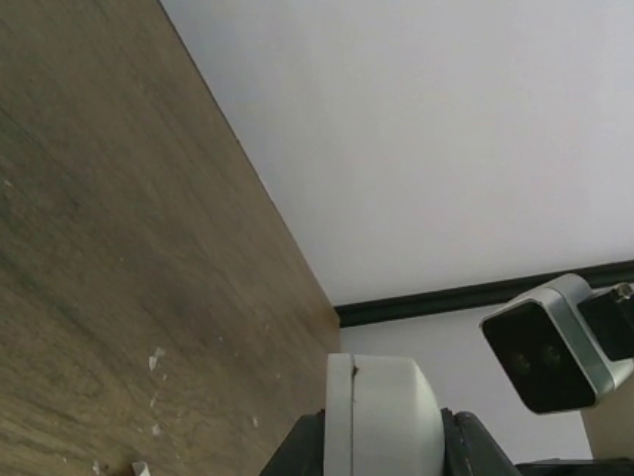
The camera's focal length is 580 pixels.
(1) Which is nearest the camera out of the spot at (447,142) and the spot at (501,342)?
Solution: The spot at (501,342).
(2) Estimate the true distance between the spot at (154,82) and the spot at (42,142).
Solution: About 6.3 in.
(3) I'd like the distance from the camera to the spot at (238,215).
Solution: About 23.5 in.
